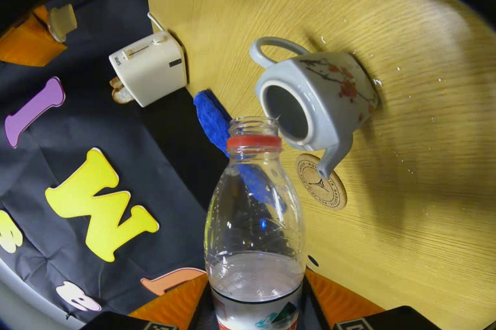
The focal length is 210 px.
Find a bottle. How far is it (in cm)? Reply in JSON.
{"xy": [255, 266], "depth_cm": 9.2}
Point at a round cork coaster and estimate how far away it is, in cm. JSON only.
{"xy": [327, 191], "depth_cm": 35.1}
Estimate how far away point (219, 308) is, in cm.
9.7
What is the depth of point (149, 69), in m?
0.318
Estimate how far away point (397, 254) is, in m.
0.264
